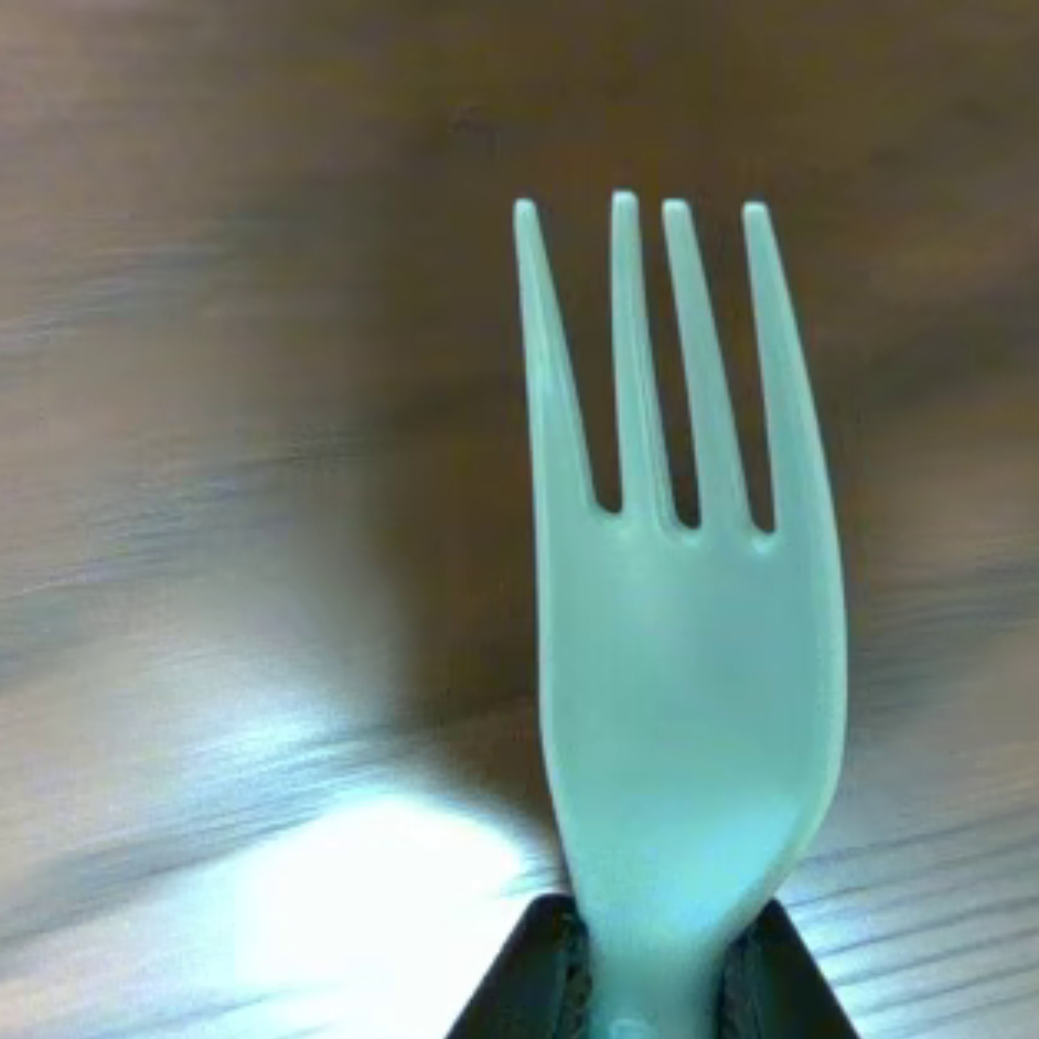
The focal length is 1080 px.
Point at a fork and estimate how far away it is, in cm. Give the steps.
Pixel: (693, 610)
Opposite edges: (539, 696), (847, 680)
Size in pixels = sqrt((847 - 539)^2 + (696 - 680)^2) = 308 px
Physical size ≈ 2.5 cm
Distance = focal length * physical size / size in pixels = 1080 * 2.5 / 308 = 8.8 cm
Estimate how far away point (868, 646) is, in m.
0.099
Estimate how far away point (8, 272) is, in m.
0.089
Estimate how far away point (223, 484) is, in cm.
9.5
